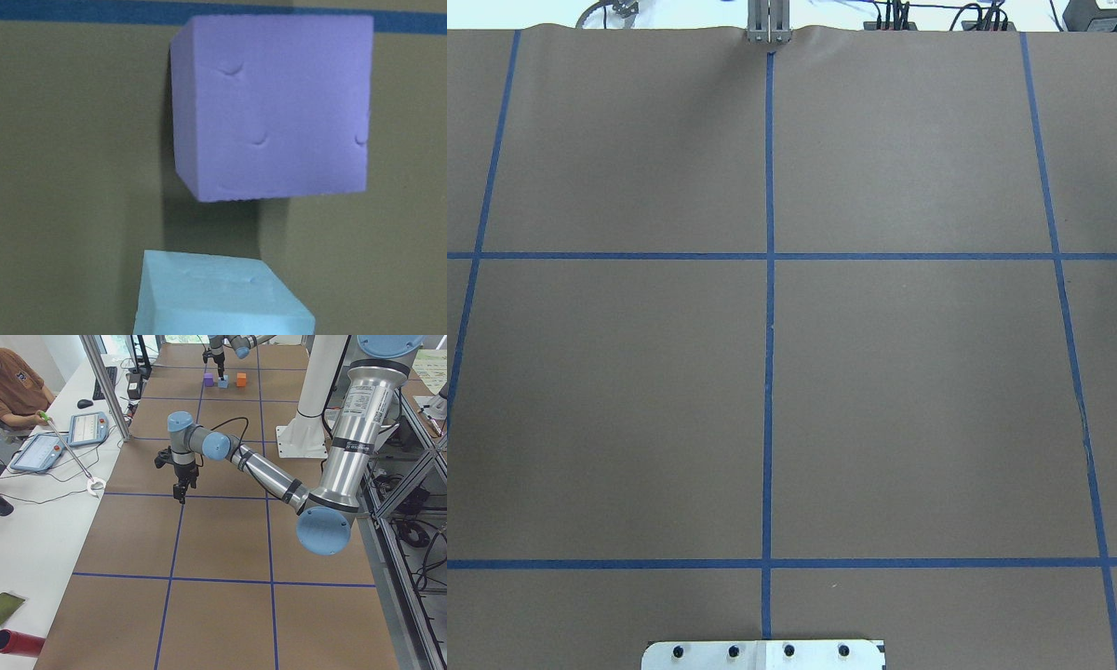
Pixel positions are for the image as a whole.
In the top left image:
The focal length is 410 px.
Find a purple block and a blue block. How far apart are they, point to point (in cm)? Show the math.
Purple block: at (273, 104), depth ≈ 13.5 cm
Blue block: at (218, 326), depth ≈ 13.3 cm
Offset across the image ≈ 7.5 cm
Depth offset = 13.5 - 13.3 = 0.2 cm
Straight-line distance = √(offset across the image² + depth offset²) = √(7.5² + 0.2²) = 7.5 cm
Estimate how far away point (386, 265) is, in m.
0.222
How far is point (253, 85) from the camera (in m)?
0.133
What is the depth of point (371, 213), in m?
0.215
